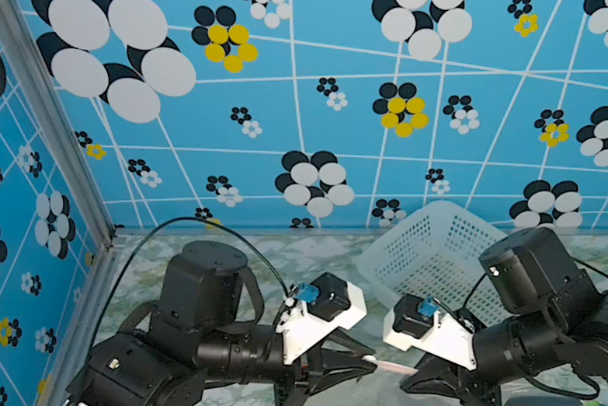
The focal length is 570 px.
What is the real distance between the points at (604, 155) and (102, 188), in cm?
101.5
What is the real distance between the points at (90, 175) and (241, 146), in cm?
31.9
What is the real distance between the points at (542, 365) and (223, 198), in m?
0.857
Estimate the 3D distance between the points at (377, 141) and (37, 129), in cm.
61.7
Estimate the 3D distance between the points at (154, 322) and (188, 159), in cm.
72.7
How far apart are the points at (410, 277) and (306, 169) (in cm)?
30.2
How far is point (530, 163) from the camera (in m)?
1.128
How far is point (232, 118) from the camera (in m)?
1.064
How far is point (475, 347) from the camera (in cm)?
55.2
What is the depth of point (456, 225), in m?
1.144
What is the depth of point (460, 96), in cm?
103.1
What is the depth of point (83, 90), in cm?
101.0
